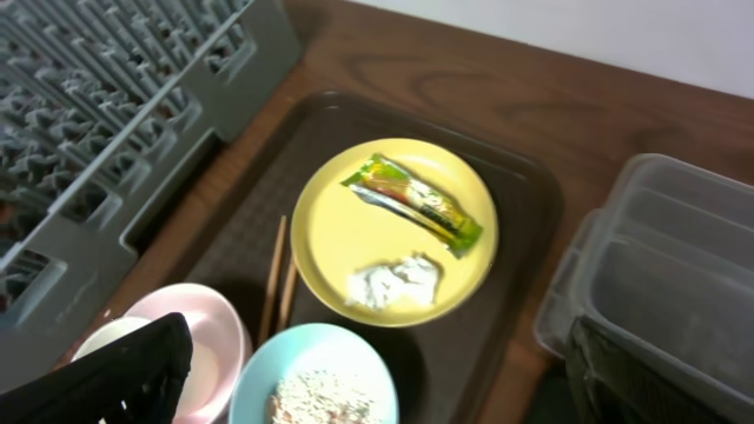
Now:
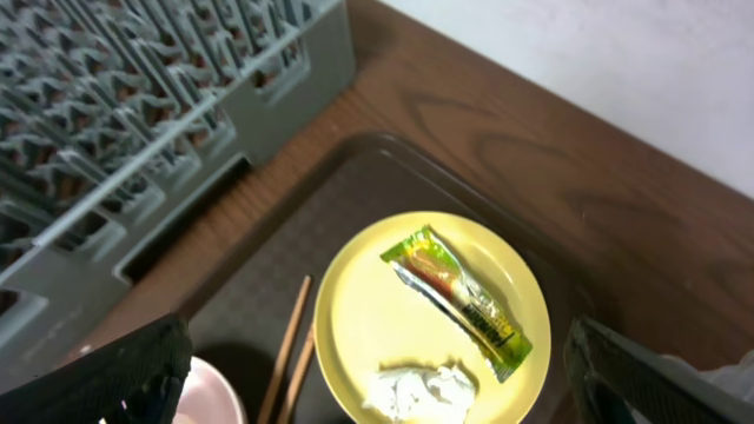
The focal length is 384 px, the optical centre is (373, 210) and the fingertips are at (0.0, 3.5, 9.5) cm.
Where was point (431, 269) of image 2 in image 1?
[386, 185]
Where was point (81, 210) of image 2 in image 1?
[82, 179]
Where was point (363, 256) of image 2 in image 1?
[327, 188]
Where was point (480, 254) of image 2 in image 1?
[426, 165]
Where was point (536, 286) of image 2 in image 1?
[478, 180]
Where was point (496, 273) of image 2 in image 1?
[442, 177]
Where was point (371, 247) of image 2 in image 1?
[333, 180]
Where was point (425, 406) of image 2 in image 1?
[396, 289]
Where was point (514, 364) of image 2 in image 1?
[469, 244]
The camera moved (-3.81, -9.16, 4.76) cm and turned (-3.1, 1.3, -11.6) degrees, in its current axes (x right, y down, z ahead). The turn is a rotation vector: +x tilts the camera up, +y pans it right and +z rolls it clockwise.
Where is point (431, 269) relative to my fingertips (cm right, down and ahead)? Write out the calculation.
Match in image 1: (386, 185)
Lens distortion: small
Corrected for the turn = (386, 185) rotated by (3.1, -1.3, 11.6) degrees = (384, 166)
Shift in y = 166 − 269 = -103 px
Pixels from centre = 166 − 210 = -44 px
Depth = (focal length × move down − pixels from centre × move ahead) ÷ shift = (384 × (-9.16) − (-44) × 4.76) ÷ (-103) = (-3517.44 − (-209.44)) ÷ (-103) = -3308 ÷ (-103) = 32.1 cm
Right of the camera = (x − centre x) × depth ÷ focal length = (431 − 373) × 32.1 ÷ 384 = 4.8 cm
Down from the camera = (y − centre y) × depth ÷ focal length = (269 − 210) × 32.1 ÷ 384 = 4.9 cm
Offset = (right, down, depth) − fingertips = (4.8, 4.9, 32.1) − (0.0, 3.5, 9.5) = (4.8, 1.4, 22.6) cm
Between the fingers? no
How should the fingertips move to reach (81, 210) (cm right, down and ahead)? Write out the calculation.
Match in image 1: (82, 179)
Lens distortion: small
Corrected for the turn = (82, 179) rotated by (3.1, -1.3, 11.6) degrees = (80, 97)
Shift in y = 97 − 210 = -113 px
Pixels from centre = 97 − 210 = -113 px
Depth = (focal length × move down − pixels from centre × move ahead) ÷ shift = (384 × (-9.16) − (-113) × 4.76) ÷ (-113) = (-3517.44 − (-537.88)) ÷ (-113) = -2979.56 ÷ (-113) = 26.4 cm
Right of the camera ≈ -20.3 cm
Down from the camera ≈ 0.0 cm
Offset = (right, down, depth) − fingertips = (-20.3, 0.0, 26.4) − (0.0, 3.5, 9.5) = (-20.3, -3.5, 16.9) cm
Between the fingers? no
